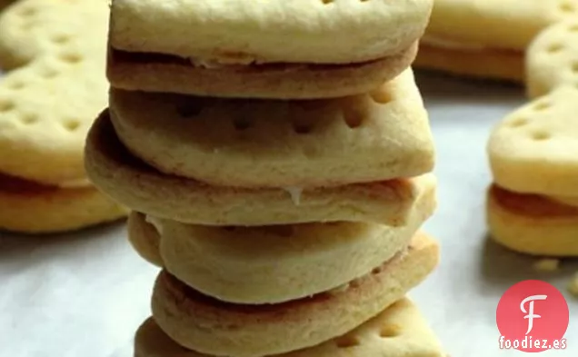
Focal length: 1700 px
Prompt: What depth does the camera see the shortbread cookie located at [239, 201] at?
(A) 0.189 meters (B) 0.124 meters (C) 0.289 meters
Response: C

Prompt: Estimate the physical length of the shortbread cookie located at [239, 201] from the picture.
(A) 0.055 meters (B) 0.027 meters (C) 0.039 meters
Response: A

